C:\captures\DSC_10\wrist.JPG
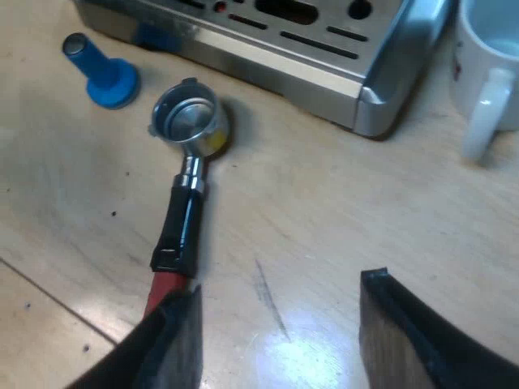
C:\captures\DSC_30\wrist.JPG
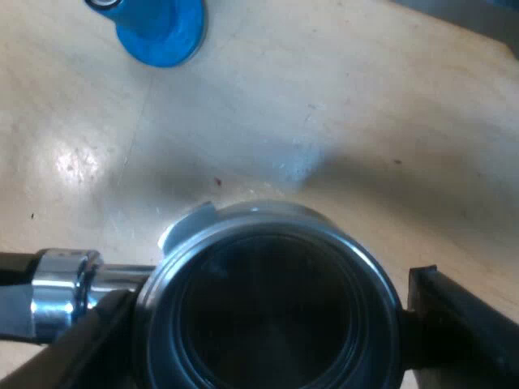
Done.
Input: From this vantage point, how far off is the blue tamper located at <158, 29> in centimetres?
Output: ~24.8cm
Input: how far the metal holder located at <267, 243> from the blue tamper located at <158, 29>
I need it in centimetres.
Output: ~17.1cm
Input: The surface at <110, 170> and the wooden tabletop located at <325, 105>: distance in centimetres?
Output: ~13.2cm
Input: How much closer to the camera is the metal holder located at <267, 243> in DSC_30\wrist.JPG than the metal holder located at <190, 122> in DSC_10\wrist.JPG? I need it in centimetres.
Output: 30.5cm
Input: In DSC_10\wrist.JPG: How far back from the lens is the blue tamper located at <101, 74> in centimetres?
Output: ~44.1cm
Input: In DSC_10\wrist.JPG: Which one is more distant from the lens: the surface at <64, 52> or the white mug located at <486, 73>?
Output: the surface at <64, 52>
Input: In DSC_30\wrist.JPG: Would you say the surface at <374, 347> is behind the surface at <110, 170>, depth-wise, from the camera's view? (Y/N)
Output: N
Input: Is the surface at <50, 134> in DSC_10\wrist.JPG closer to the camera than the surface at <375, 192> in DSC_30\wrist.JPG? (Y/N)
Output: N
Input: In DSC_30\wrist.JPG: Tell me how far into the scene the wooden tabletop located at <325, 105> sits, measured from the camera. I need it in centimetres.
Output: ~26.7cm
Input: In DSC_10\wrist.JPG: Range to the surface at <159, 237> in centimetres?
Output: ~39.3cm
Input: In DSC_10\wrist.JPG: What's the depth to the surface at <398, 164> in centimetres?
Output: ~39.0cm
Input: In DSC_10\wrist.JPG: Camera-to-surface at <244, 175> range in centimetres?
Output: ~41.8cm
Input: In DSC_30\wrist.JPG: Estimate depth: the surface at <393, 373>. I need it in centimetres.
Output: ~10.6cm
